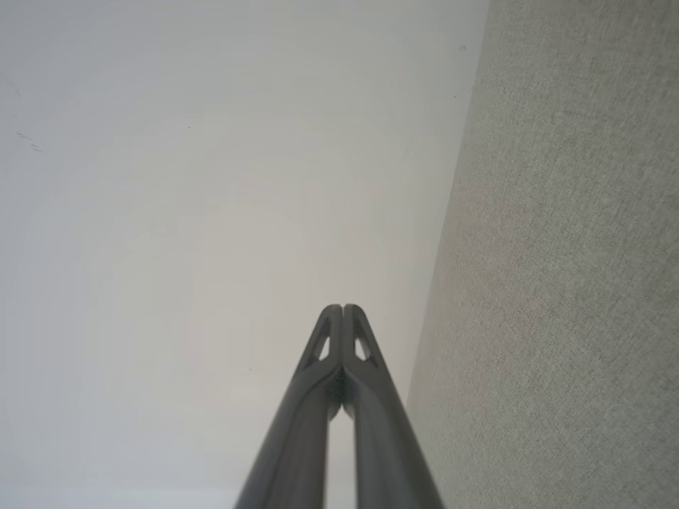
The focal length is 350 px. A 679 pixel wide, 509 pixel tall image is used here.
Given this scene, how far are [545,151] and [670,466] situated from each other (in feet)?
0.530

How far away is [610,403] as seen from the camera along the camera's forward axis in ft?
0.509

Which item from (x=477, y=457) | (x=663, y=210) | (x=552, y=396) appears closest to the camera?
(x=663, y=210)

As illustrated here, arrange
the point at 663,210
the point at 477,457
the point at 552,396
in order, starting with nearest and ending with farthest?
the point at 663,210 < the point at 552,396 < the point at 477,457

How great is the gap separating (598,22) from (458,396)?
29.1 centimetres

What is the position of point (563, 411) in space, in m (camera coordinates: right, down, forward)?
(0.119, 0.083, 0.183)

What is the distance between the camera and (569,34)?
0.606 feet

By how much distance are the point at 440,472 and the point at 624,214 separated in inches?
13.11

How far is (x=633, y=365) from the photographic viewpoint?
0.471 ft

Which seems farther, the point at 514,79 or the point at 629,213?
the point at 514,79

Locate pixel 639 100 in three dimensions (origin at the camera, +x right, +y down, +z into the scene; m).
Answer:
(0.125, -0.065, 0.141)

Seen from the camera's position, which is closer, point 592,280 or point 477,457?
point 592,280

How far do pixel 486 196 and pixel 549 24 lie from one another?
11.8 cm

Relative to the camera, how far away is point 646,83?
5.43 inches

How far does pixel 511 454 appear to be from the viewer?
231 mm

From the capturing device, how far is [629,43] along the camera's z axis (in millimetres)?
146

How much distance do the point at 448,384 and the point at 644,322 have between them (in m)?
0.237

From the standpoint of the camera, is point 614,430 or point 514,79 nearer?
point 614,430

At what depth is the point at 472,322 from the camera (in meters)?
0.295

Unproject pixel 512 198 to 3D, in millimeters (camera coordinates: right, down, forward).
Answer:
(118, -39, 239)

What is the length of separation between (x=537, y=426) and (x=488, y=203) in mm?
158

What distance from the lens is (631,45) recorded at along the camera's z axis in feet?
0.475

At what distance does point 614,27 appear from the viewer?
0.505 ft
